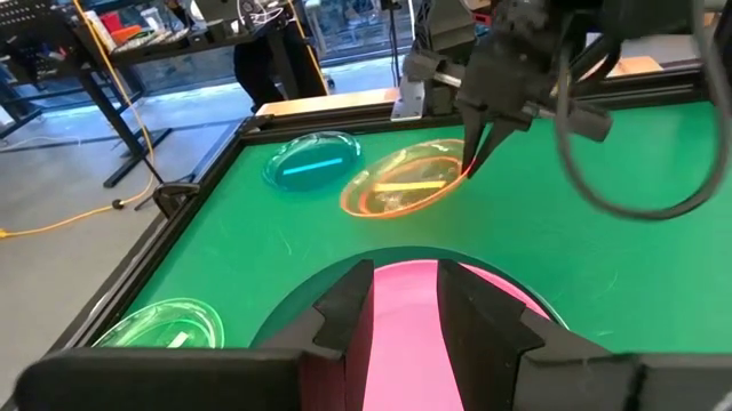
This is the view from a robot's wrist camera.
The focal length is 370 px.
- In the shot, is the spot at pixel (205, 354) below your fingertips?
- Yes.
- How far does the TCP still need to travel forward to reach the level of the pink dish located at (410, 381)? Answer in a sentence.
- The forward distance from the fingertips along the approach axis to the pink dish located at (410, 381) is 11.1 centimeters.
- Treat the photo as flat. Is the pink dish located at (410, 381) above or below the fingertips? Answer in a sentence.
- In the photo, the pink dish located at (410, 381) is below the fingertips.
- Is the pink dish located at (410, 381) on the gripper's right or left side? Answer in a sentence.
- Measured against the claw, the pink dish located at (410, 381) lies right.
